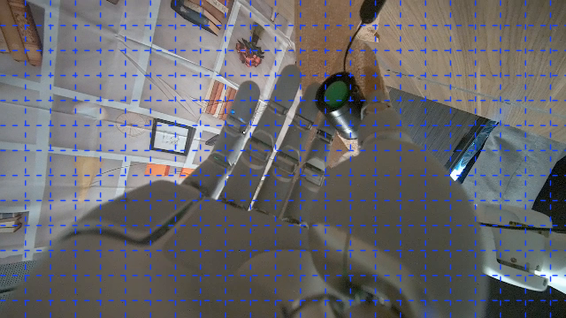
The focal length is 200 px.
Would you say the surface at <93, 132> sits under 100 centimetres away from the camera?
Yes
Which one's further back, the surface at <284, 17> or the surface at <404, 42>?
The surface at <284, 17>
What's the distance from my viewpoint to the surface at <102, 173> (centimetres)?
55.8 centimetres
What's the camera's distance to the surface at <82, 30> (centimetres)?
41.6 centimetres
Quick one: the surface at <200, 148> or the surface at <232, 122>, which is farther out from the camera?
The surface at <200, 148>
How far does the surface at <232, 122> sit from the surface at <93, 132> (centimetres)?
60.0 centimetres
